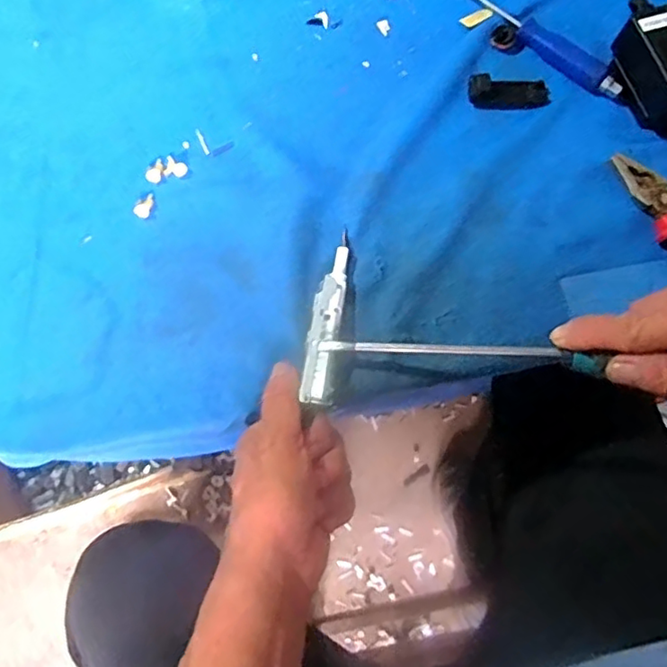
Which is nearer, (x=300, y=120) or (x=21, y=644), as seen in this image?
(x=300, y=120)

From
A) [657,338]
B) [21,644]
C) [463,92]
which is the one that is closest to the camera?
[657,338]

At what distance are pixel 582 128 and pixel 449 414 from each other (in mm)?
636

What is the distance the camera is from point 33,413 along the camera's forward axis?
0.384 m

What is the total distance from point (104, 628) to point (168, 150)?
0.375 metres

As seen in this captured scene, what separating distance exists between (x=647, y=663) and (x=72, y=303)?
0.452 metres

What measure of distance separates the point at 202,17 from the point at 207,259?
0.208 m

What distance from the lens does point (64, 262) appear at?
0.414 m

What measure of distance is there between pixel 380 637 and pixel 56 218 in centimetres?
78.4

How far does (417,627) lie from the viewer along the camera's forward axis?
0.932 meters

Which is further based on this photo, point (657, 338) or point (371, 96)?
point (371, 96)

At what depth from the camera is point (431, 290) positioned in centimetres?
39.6

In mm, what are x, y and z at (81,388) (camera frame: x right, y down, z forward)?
(-157, 32, 388)

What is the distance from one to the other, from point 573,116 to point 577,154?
1.26 inches

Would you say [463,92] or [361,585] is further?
[361,585]

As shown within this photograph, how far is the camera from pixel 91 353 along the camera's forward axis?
393 millimetres

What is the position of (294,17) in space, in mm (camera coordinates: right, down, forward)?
(-31, -255, 453)

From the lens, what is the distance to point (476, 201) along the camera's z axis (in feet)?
1.349

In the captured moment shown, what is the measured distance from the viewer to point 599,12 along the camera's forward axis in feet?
1.443

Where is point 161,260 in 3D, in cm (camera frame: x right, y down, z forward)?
(-11.7, -5.2, 41.0)

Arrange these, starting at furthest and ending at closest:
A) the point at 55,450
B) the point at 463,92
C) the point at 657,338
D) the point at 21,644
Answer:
the point at 21,644 → the point at 463,92 → the point at 55,450 → the point at 657,338

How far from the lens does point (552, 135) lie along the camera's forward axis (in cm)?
41.9

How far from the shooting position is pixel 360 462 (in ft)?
3.223
